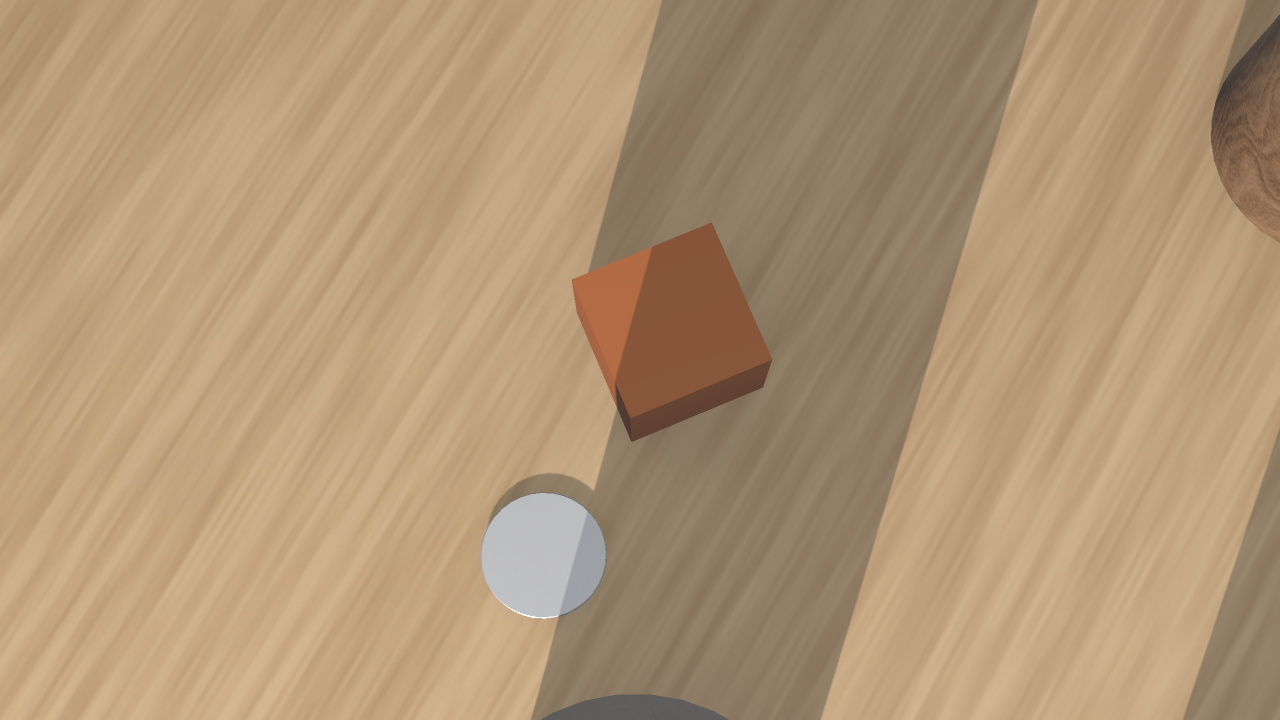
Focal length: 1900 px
the coin at pixel (543, 555) distance to camera: 386mm
the cube at pixel (671, 331) depth value: 367mm
3D dist the coin at pixel (543, 555) to the cube at pixel (671, 331): 55mm
